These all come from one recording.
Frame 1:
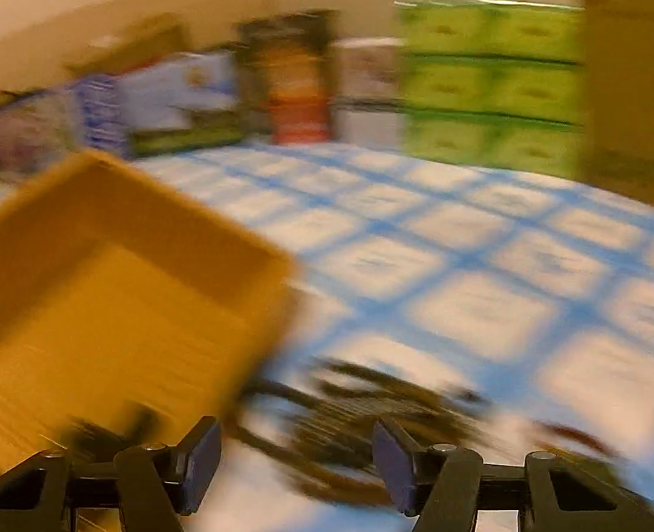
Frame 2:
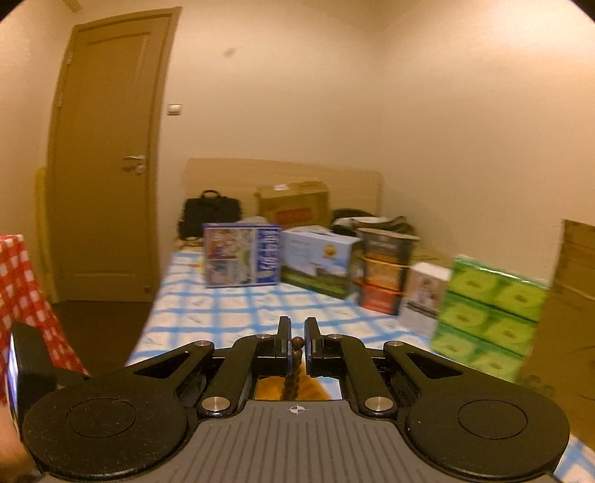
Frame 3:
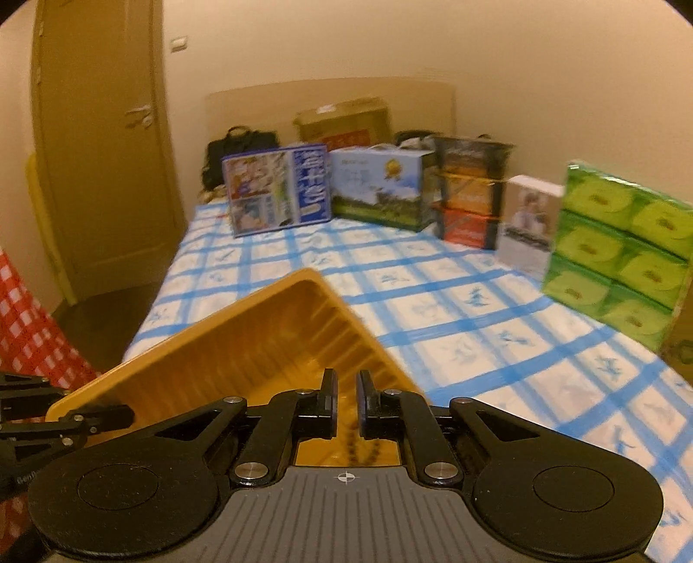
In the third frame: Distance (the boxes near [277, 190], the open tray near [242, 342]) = 0.646 metres
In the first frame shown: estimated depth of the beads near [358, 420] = 0.236 metres
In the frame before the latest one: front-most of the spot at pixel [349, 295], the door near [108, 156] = The spot at pixel [349, 295]
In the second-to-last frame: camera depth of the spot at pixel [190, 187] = 1.645 metres
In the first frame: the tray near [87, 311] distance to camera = 0.298 metres
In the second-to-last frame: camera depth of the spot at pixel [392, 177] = 1.843 metres
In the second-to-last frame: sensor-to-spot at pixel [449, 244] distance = 1.376 metres
